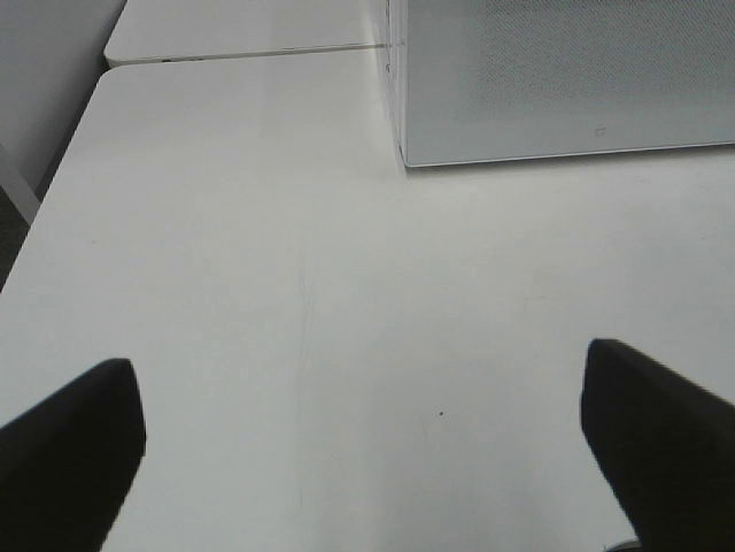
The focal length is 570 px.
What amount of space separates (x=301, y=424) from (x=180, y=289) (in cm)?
16.4

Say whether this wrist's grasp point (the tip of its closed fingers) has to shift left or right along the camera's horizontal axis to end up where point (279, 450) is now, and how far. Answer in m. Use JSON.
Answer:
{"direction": "left", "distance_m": 0.057}

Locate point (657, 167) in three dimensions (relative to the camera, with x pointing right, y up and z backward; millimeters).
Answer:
(276, 79, -540)

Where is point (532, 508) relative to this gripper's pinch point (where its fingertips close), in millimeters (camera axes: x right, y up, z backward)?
(102, -125, -227)

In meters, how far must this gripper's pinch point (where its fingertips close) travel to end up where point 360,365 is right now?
0.30

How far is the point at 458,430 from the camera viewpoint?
1.253 ft

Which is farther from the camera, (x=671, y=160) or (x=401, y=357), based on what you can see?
(x=671, y=160)

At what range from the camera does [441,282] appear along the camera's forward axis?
46.4 cm

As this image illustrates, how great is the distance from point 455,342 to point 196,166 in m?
0.32

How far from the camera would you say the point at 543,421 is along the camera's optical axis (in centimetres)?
38.3

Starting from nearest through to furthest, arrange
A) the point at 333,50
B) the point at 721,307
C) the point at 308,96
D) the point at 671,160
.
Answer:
the point at 721,307
the point at 671,160
the point at 308,96
the point at 333,50

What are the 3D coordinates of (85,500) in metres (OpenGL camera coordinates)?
(-0.048, -0.043, -0.098)

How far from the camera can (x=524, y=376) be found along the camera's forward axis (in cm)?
40.6

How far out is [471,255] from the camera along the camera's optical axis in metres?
0.48

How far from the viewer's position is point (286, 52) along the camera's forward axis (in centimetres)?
71.4

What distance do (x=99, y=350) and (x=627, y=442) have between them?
422 mm

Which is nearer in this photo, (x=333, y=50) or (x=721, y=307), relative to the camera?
(x=721, y=307)

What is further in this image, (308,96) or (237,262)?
(308,96)

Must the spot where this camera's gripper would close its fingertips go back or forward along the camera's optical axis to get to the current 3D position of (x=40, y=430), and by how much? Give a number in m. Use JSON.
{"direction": "back", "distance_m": 0.032}

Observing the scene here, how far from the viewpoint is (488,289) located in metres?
0.46

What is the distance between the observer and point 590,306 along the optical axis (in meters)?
0.44

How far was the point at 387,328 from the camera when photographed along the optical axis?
438mm

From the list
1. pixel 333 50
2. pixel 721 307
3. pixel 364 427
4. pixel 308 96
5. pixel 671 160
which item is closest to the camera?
pixel 364 427

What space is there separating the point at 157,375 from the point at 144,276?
0.332 feet

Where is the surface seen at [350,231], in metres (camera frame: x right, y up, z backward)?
(-0.013, 0.017, -0.508)

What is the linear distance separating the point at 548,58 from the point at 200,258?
336 millimetres

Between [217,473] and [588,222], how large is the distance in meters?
0.36
